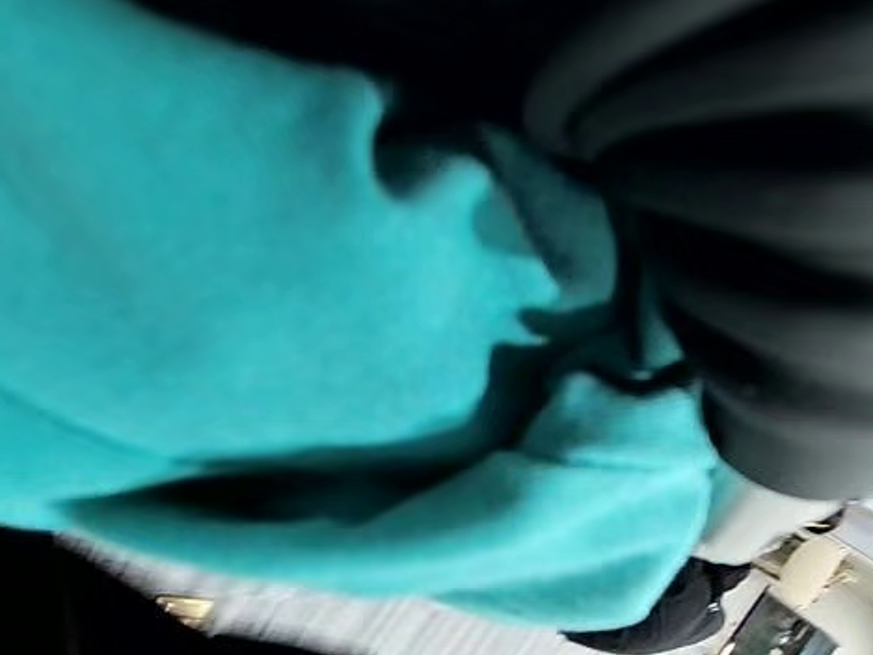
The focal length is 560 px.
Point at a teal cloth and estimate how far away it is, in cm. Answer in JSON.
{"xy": [170, 268], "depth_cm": 7.2}
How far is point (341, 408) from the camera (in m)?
0.084
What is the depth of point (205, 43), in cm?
6.8
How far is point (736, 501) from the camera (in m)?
0.115
